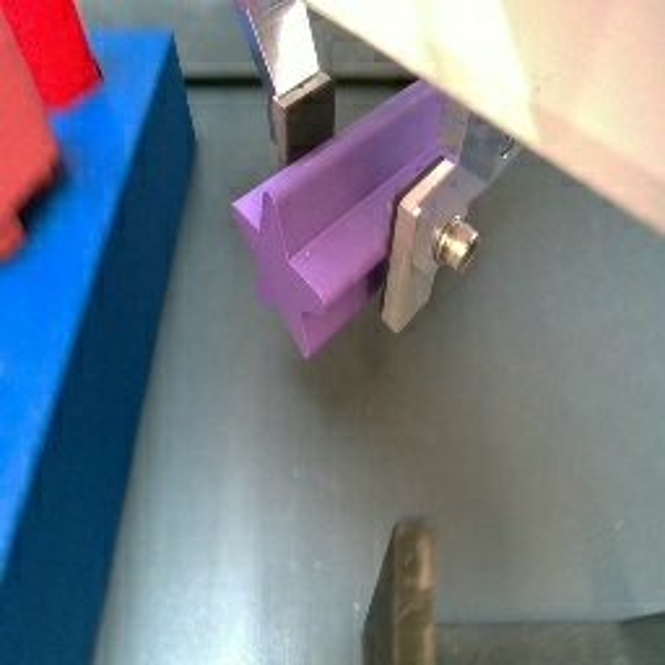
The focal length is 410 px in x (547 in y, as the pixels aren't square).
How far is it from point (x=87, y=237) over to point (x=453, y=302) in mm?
151mm
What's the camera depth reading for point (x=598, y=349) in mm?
177mm
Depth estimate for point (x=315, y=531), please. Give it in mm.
141mm
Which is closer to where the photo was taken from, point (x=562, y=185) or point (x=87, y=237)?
point (x=87, y=237)
